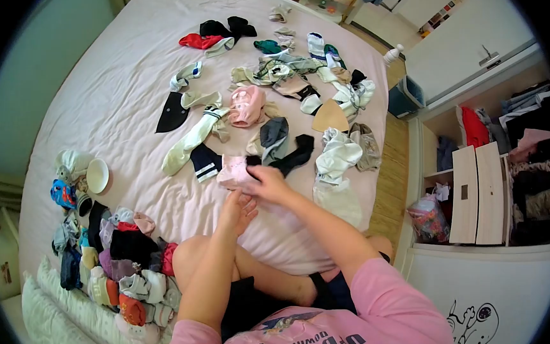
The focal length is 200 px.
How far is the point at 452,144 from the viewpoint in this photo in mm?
1104

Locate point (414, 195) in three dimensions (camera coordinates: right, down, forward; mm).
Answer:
(915, 135, 1036)

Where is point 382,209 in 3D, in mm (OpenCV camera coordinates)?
(641, 214, 1025)

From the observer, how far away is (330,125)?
0.612 meters

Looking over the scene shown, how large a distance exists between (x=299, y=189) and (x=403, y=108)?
1.100m

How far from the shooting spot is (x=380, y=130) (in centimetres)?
68.6

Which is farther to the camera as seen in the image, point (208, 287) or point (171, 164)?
point (171, 164)

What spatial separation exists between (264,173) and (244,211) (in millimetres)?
112

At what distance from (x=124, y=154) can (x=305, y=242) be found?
618mm

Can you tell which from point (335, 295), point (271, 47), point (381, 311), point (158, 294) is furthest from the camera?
point (271, 47)

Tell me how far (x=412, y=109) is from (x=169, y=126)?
145.2 cm

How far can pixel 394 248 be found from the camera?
38.80 inches

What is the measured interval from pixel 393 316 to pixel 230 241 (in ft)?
1.060

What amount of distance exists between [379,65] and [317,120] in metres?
0.520

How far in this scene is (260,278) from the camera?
41.4 centimetres

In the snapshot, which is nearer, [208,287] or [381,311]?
[381,311]

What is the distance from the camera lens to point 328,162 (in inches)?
22.35

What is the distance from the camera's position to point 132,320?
0.857 feet

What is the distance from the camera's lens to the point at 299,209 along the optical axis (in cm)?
40.8

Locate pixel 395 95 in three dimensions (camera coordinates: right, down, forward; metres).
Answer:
(0.848, -0.561, 1.125)

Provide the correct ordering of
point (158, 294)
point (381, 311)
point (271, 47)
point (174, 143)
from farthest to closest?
point (271, 47), point (174, 143), point (158, 294), point (381, 311)

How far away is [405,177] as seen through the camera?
1.110 m

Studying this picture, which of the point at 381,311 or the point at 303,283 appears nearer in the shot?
the point at 381,311
